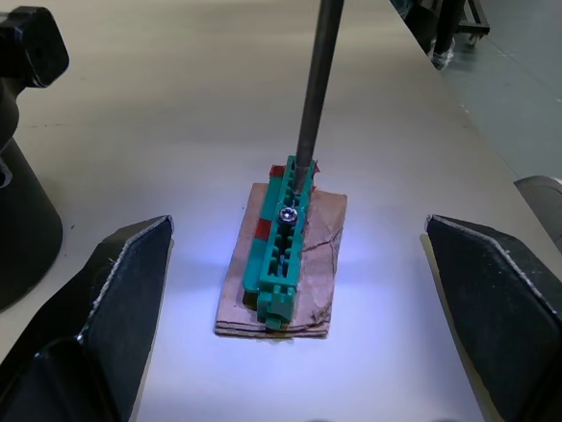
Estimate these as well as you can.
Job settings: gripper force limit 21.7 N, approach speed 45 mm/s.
Estimate the camera's range to the small green block at (x=284, y=252). [m] Format: JSON
=> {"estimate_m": 0.090}
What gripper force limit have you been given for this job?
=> 21.7 N
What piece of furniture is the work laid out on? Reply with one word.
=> Table
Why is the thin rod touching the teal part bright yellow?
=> The rod isn't yellow; it is dark grey.
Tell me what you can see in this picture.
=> A teal plastic part with a screw in it sits on a piece of brown cardboard on a pale table, with a dark metal rod reaching down to it and black gripper fingers on either side.
